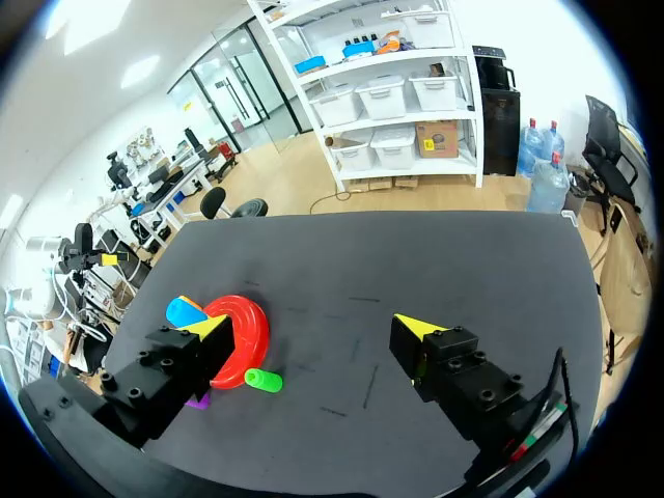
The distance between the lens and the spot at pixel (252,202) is 58.8 in.
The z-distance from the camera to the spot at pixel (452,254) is 11.1 in.
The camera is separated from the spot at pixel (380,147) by 52.5 in.
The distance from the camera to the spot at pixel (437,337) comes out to 2.8 in.
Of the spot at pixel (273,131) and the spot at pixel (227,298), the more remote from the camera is the spot at pixel (273,131).
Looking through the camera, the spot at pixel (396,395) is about 7.5 in away.
